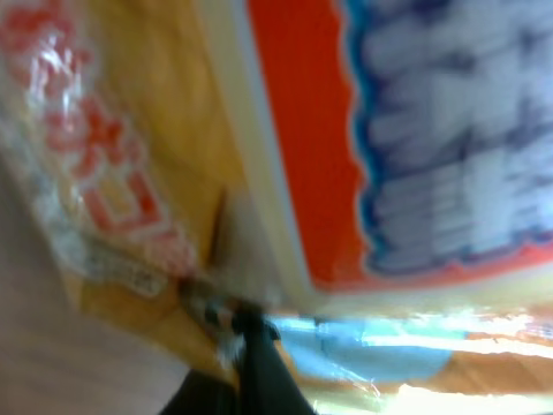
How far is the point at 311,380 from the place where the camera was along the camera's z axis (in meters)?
0.098

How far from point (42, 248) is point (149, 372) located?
1.73 inches

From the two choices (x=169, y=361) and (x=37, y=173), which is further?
(x=169, y=361)

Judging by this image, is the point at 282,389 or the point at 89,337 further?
the point at 89,337

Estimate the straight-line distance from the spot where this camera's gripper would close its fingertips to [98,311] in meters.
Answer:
0.035

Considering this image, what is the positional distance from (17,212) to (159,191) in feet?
0.097

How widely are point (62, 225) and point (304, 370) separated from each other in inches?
2.67

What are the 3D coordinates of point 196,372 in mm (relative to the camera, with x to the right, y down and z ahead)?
(-14, 30, 66)

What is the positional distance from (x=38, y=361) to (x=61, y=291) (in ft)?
0.086

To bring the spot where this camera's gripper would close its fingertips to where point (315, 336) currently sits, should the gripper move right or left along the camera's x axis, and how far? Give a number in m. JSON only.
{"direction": "right", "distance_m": 0.019}

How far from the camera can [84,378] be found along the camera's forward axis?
0.095 meters

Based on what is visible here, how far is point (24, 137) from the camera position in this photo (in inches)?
2.55

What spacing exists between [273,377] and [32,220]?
57 millimetres

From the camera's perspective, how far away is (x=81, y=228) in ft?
0.243

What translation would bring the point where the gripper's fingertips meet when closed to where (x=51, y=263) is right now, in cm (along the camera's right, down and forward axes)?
(-3.9, -2.2, -1.8)

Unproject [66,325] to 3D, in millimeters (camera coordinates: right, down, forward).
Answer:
(-51, 29, 86)

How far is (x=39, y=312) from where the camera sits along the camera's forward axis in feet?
0.276

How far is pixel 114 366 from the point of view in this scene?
0.307 ft

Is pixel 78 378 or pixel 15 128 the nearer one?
pixel 15 128

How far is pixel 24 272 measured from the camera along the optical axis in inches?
3.10

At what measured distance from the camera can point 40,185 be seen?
0.069m

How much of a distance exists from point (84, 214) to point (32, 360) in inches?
1.87

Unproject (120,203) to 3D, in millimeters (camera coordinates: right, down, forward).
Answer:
(-32, -1, 73)

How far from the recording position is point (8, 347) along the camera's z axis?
0.287 ft
